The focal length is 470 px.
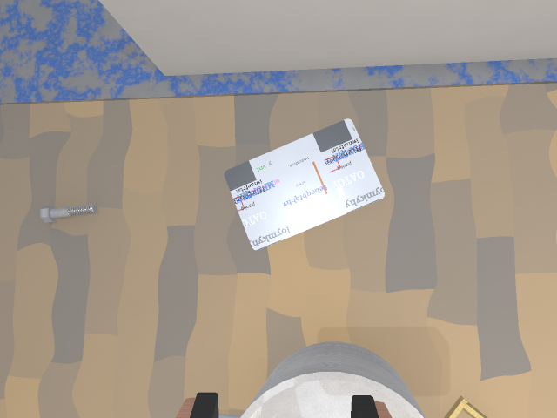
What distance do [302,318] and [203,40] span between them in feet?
2.36

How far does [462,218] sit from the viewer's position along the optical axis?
0.27m

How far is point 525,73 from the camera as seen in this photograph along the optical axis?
3.046 feet

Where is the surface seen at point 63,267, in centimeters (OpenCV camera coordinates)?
(-13.7, 3.7, 30.1)

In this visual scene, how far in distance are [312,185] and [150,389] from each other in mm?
156

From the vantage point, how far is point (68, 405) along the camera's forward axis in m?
0.29

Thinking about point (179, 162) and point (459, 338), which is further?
point (179, 162)

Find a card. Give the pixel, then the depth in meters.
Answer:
[303, 185], 0.287 meters

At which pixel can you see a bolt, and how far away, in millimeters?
(55, 213), 298 millimeters

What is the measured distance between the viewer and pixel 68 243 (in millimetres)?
303

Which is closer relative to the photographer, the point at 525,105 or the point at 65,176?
the point at 525,105

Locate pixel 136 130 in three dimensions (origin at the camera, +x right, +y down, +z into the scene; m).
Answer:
(-0.093, -0.051, 0.307)

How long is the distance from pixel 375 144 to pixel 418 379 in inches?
5.43

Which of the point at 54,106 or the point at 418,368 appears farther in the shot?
the point at 54,106

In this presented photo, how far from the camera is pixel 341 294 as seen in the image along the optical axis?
0.905 ft

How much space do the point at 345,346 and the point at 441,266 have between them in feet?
0.24

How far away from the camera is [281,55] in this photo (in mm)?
926

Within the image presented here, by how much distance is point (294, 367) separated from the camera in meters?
0.21

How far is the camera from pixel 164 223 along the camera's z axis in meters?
0.30
